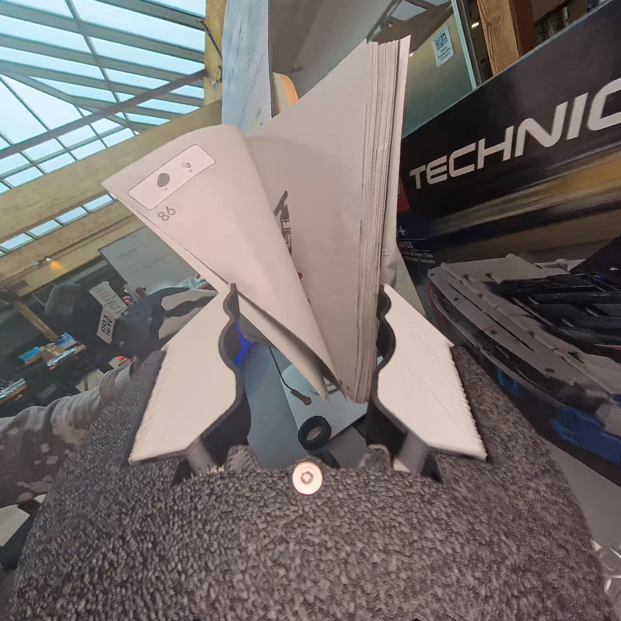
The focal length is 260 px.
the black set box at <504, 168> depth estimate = 4.8 inches.
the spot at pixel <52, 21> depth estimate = 165.7 inches.
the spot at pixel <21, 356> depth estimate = 180.8 inches.
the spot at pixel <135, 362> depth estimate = 13.8 inches.
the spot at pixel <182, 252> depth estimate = 6.1 inches.
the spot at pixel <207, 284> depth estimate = 108.9 inches.
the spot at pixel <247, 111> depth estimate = 10.5 inches.
